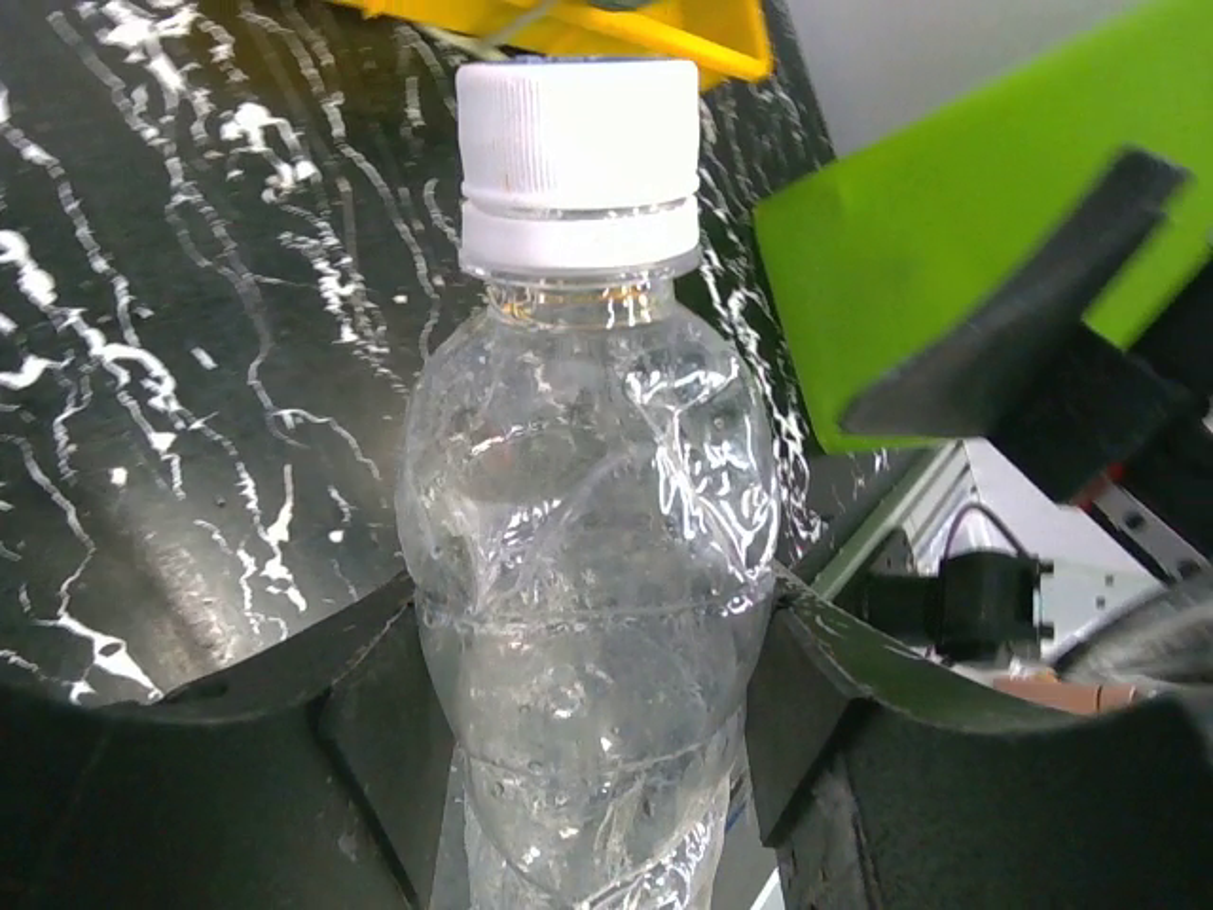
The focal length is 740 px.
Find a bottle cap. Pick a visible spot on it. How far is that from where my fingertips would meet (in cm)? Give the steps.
Where the fingertips would meet: pixel (599, 558), depth ≈ 14.9 cm
Bottle cap: pixel (579, 150), depth ≈ 8.6 cm
Ahead = object depth − fingertip depth = 8.6 − 14.9 = -6.3 cm
Right of the fingertips ≈ -0.2 cm
Down from the fingertips ≈ -5.6 cm
Straight-line distance = √(ahead² + right² + down²) = √((-6.3)² + (-0.2)² + (-5.6)²) = 8.4 cm
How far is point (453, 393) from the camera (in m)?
0.098
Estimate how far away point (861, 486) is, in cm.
68.8
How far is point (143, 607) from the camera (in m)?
0.285
